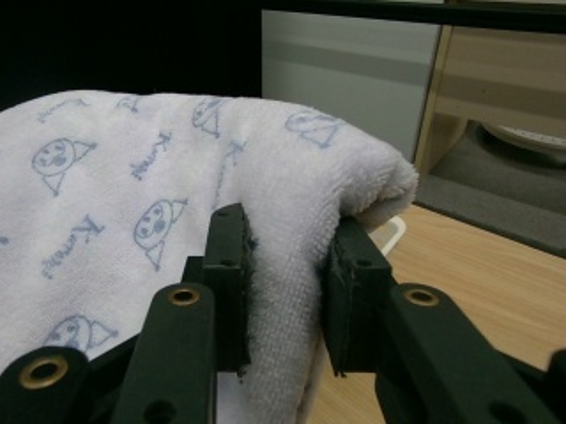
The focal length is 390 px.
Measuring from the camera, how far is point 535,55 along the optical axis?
3.733 feet

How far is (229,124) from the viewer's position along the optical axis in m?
0.139

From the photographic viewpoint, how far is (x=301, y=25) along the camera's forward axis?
1.402 meters

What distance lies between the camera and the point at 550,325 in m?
0.361

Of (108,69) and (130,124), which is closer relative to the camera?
(130,124)

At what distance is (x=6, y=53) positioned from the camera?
74.5cm

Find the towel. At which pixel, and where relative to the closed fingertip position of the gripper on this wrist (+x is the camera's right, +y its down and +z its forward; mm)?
(91, 230), offset (-65, 0, 17)

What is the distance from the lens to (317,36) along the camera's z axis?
4.580ft

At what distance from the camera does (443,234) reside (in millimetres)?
461

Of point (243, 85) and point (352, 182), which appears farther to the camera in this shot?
point (243, 85)

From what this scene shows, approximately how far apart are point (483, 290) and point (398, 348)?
0.372m

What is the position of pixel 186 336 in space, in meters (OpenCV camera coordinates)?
(-0.015, 0.020, 0.059)

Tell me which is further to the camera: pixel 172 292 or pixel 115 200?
pixel 115 200

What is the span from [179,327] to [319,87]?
1.526 meters

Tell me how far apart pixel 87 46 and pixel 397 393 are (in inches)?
40.41

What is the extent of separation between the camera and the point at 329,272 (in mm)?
90

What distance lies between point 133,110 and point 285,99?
1496 millimetres

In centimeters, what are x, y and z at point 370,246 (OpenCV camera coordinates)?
(1.9, 0.7, 8.5)
